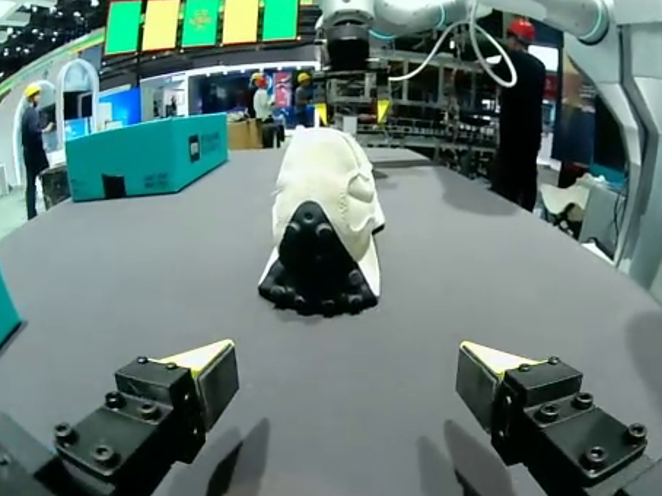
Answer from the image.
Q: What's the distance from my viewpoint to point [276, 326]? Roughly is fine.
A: roughly 20 centimeters
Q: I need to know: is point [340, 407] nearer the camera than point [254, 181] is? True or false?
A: true
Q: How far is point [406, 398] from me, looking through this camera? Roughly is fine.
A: roughly 14 centimeters
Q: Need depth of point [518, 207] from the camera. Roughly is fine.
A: roughly 45 centimeters
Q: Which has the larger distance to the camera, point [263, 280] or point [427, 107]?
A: point [427, 107]
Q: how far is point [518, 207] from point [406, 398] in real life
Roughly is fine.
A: roughly 44 centimeters
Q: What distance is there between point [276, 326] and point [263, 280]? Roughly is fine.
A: roughly 4 centimeters
